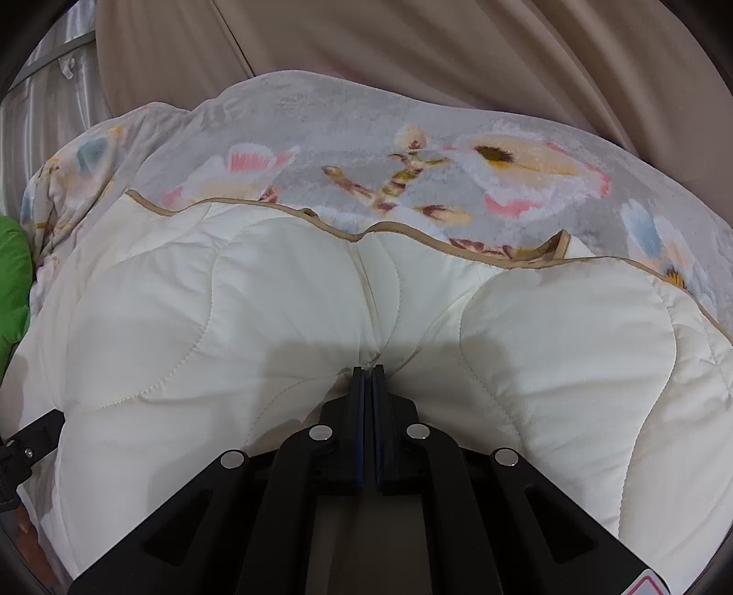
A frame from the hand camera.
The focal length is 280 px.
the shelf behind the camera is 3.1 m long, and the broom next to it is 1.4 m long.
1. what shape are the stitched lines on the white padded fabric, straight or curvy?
the stitched lines are curvy.
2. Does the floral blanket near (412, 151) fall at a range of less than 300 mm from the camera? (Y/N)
Y.
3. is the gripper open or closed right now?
closed, fingertips together
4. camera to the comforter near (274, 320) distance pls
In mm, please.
124
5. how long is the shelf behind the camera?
the shelf behind the camera is 3.1 m long.
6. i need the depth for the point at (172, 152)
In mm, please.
309
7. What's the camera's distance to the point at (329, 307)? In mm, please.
132
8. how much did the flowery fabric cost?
there's no way to tell the price of the flowery fabric from this photo.
